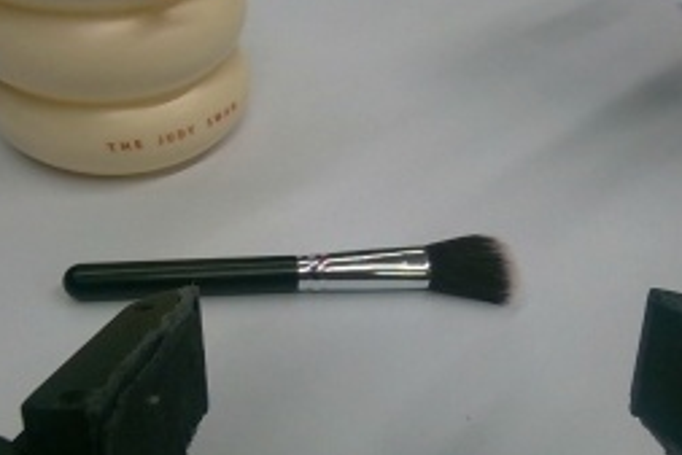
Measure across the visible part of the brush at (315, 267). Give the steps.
Actual span ~ 14.7 cm
Opposite edges: (76, 266), (508, 269)
Span in the image = sqrt((508 - 76)**2 + (269 - 266)**2) = 432 px
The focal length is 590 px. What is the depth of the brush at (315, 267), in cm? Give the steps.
Distance from the camera = focal length * actual span / span in the image = 590 * 14.7 / 432 = 20.1 cm
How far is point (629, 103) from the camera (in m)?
0.308
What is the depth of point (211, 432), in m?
0.169
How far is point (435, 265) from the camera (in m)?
0.208
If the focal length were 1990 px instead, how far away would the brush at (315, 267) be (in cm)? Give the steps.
Distance from the camera = focal length * actual span / span in the image = 1990 * 14.7 / 432 = 67.7 cm
